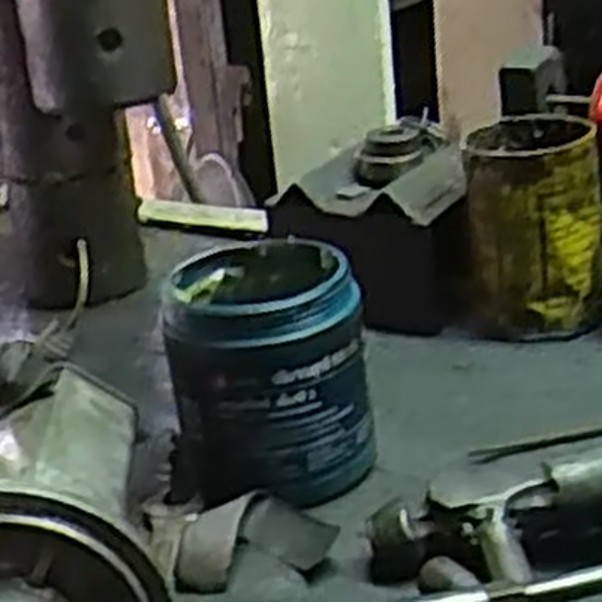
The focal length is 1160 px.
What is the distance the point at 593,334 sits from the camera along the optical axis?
2.210ft

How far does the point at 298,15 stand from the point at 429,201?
1.234 ft

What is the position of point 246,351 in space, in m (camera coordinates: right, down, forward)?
(-0.024, 0.022, 0.502)

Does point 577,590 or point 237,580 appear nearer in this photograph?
point 577,590

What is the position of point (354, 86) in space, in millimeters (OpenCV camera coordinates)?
(45, -184, 1003)

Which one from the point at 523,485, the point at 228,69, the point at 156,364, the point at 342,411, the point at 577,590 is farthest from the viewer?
the point at 228,69

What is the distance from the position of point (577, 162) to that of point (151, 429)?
10.77 inches

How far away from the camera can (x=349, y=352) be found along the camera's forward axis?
1.722 ft

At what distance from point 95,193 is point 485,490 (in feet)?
1.39

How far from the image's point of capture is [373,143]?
2.394 ft

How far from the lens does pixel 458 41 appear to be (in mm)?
1234

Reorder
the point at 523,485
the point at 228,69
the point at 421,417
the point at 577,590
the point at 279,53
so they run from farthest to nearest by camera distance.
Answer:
the point at 228,69
the point at 279,53
the point at 421,417
the point at 523,485
the point at 577,590

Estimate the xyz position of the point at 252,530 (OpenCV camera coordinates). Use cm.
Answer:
(-2.2, 10.3, 51.3)

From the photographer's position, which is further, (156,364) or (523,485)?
(156,364)

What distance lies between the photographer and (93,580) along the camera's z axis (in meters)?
0.36

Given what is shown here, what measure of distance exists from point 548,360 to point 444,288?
0.12 metres

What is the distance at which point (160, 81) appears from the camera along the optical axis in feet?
2.23

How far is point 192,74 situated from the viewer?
7.591 ft

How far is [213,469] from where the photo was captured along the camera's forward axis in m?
0.53

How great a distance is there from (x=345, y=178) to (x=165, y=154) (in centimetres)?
26.1

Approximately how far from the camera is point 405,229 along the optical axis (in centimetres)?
71.3

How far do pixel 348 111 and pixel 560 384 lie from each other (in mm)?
461

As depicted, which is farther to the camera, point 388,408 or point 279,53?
point 279,53
